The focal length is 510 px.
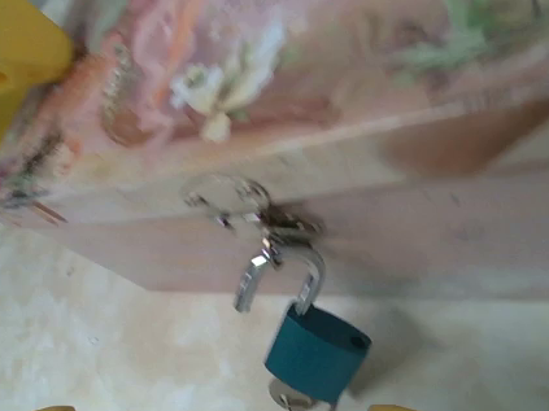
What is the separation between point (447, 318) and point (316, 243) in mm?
49

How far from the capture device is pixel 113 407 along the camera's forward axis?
0.676 feet

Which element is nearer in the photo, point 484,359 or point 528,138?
point 528,138

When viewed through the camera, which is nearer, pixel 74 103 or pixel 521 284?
pixel 521 284

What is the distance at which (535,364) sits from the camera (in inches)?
5.23

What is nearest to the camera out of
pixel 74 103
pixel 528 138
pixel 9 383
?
pixel 528 138

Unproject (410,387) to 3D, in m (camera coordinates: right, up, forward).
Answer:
(0.038, -0.052, 0.146)

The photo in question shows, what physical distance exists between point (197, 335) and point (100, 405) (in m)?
0.058

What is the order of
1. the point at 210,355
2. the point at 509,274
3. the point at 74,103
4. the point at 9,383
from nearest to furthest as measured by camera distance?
the point at 509,274
the point at 74,103
the point at 210,355
the point at 9,383

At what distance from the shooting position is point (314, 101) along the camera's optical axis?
9.7cm

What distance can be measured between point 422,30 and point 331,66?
17mm

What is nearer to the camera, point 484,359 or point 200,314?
point 484,359

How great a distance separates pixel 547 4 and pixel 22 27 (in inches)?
6.08

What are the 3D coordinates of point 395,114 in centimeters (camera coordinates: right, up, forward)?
(1.9, 1.4, 8.3)

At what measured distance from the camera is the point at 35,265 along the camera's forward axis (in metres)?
0.304

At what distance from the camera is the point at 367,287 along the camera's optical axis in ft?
0.525

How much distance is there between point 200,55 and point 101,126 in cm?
3.7

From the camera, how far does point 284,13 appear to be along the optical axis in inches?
4.69

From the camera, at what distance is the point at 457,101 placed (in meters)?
0.078

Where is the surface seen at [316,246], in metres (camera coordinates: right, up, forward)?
(0.011, -0.011, 0.134)

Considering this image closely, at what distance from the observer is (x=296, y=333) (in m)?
0.138

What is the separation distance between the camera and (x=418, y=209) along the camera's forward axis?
10.7cm

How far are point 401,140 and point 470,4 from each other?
0.96 inches
